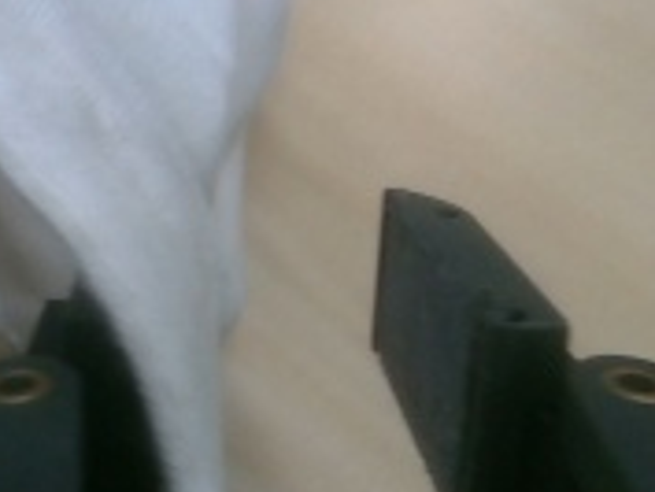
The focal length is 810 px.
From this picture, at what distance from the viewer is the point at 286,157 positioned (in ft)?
0.546

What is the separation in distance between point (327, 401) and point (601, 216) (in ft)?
0.257

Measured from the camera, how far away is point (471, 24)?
0.198 meters

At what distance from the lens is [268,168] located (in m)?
0.164

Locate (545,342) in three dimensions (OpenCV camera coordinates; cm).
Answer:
(1.9, 0.8, 7.5)

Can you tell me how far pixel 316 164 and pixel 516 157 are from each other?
4.7 centimetres

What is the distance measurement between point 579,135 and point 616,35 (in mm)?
35

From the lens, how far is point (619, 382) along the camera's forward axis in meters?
0.076

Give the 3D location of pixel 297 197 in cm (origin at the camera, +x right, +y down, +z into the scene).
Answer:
(-0.6, -1.0, 16.3)

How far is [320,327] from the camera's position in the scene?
0.499ft

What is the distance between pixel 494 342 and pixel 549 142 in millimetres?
125

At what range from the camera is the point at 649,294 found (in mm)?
181

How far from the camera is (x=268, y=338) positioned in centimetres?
14.8

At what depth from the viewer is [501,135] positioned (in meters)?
0.187

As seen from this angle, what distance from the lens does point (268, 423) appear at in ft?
0.466

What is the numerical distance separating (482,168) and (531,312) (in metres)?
0.108

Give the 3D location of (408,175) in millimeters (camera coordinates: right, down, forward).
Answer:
(17, -15, 174)
